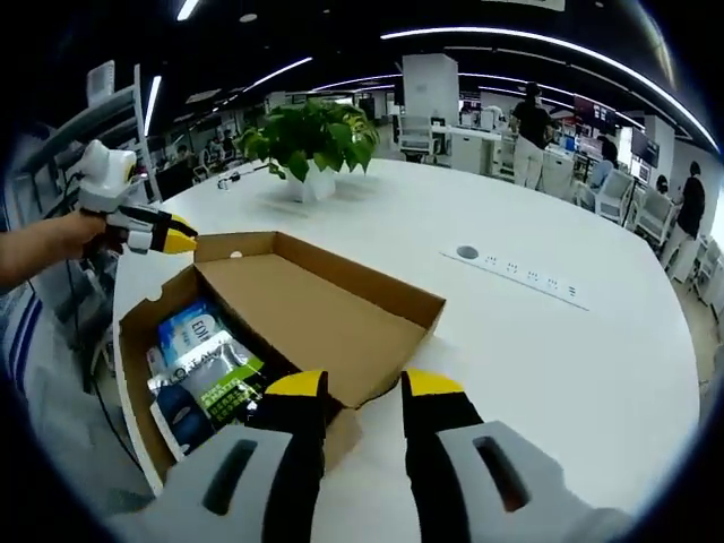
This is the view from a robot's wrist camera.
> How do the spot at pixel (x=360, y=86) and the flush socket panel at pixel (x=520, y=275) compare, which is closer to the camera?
The flush socket panel at pixel (x=520, y=275)
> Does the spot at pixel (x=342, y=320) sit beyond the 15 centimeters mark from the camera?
Yes
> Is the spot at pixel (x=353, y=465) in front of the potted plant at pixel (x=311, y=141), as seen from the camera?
Yes
